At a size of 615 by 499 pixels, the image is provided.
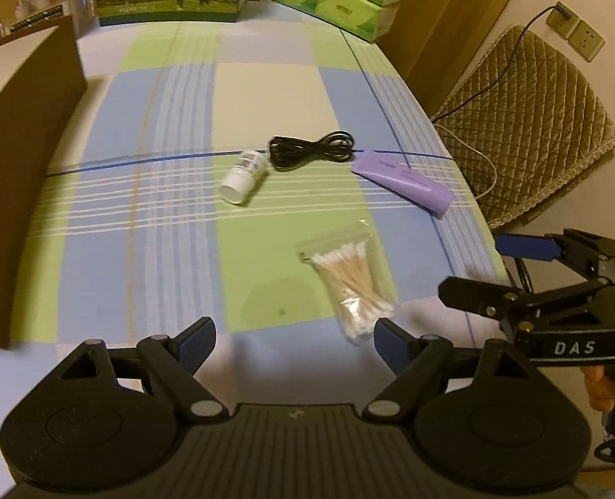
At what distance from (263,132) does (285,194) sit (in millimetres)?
84

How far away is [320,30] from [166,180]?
1.382 feet

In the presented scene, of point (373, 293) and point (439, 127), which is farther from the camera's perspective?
point (439, 127)

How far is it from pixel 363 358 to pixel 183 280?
6.17 inches

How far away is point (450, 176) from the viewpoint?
1.158ft

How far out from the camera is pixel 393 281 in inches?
10.50

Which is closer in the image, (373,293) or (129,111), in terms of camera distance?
(373,293)

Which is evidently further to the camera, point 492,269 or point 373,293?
point 492,269

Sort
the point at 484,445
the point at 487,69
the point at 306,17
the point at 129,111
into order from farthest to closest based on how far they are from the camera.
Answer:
the point at 487,69, the point at 306,17, the point at 129,111, the point at 484,445

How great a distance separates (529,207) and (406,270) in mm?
554

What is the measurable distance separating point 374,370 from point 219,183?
0.214 meters

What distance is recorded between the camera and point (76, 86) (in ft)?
0.817

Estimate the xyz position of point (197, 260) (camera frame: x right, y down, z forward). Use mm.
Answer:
(-89, 9, 233)

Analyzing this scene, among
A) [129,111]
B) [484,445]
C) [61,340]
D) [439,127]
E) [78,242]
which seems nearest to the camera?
[484,445]

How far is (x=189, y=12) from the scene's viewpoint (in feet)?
1.217

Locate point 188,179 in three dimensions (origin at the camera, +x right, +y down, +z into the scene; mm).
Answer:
(-111, -66, 263)

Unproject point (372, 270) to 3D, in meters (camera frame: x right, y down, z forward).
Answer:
(0.058, 0.019, 0.267)

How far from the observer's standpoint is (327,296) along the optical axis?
0.246 metres

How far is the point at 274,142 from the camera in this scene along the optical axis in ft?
0.917

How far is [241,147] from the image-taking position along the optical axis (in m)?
0.292

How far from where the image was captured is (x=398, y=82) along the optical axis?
421mm

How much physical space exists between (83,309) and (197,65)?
1.103ft

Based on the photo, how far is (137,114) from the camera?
0.919 ft
